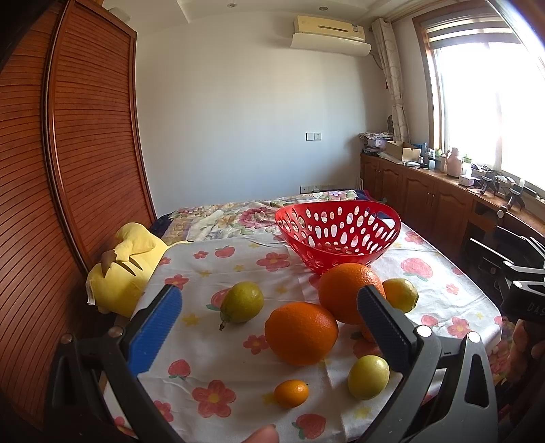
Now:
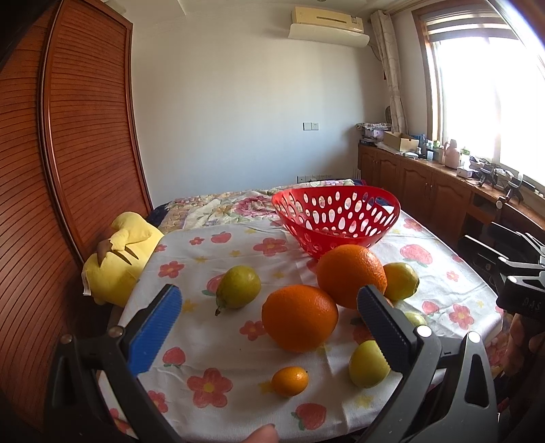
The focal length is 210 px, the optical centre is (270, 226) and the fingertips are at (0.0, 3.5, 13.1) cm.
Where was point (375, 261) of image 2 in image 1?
[374, 279]
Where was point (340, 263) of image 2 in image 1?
[341, 282]
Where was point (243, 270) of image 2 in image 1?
[247, 286]
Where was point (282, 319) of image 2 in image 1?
[285, 333]
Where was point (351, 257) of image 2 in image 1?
[351, 276]
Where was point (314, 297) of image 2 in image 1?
[316, 314]
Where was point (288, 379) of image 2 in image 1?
[289, 391]
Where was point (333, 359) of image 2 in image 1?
[334, 372]
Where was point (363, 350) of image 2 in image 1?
[362, 364]
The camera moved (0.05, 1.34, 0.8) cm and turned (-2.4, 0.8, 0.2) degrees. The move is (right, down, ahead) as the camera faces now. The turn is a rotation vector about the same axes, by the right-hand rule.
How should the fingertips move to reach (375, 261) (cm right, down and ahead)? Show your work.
In image 1: (374, 279)
Lens distortion: too large to triangulate
Depth ≈ 22.6 cm
Right of the camera ≈ 12.5 cm
Down from the camera ≈ 4.2 cm
From the fingertips = (right, down, depth) − fingertips = (12.5, 4.2, 22.6) − (0.0, 3.5, 13.1) = (12.5, 0.7, 9.5) cm
Between the fingers? no
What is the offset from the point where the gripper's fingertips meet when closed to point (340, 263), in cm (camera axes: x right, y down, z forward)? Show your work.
In image 1: (341, 282)
Lens distortion: small
Corrected for the turn = (341, 282) rotated by (2.4, -0.8, -0.2) degrees = (337, 272)
Shift in y = 272 − 263 = 9 px, too small to triangulate
Depth ≈ 23.0 cm
Right of the camera ≈ 8.0 cm
Down from the camera ≈ 4.3 cm
From the fingertips = (right, down, depth) − fingertips = (8.0, 4.3, 23.0) − (0.0, 3.5, 13.1) = (8.0, 0.8, 9.9) cm
Between the fingers? no
